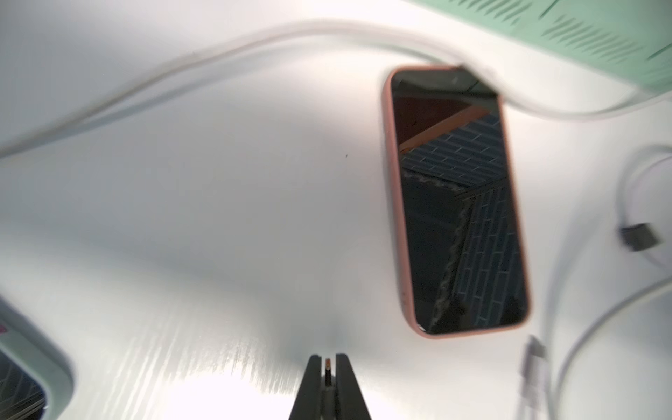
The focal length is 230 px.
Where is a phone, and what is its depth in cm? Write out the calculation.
Pixel: (465, 287)
Edges: (438, 67), (469, 334)
Apparent size = √((469 − 438)² + (334 − 67)²) = 269 px
Real size ≈ 15.0 cm
Depth = focal length × real size ÷ apparent size = 230 × 15.0 ÷ 269 = 12.8 cm
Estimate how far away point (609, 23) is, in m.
0.140
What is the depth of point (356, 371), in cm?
12.6
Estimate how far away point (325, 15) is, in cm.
14.6
